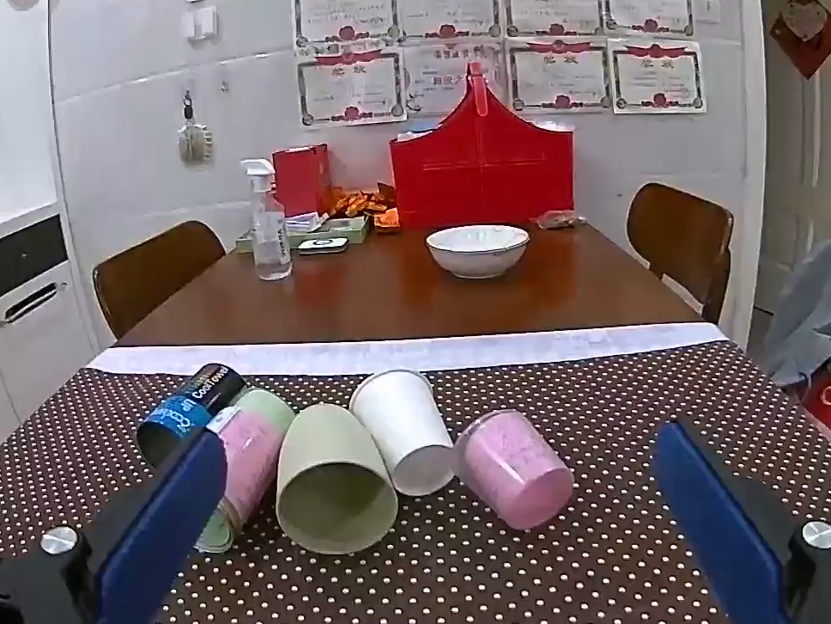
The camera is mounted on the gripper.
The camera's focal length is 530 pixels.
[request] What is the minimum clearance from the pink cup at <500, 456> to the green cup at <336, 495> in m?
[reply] 0.049
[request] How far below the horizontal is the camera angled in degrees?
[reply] 22
